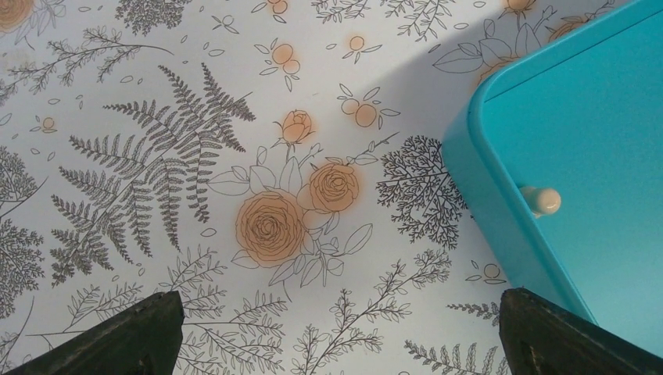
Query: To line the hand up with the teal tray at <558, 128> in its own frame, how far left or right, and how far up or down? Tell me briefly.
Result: You'd move 11.0 centimeters right and 2.7 centimeters up.
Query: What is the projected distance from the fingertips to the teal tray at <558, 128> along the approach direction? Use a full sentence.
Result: Only counting the approach direction, the teal tray at <558, 128> is forward of the fingertip plane by 9.5 centimeters.
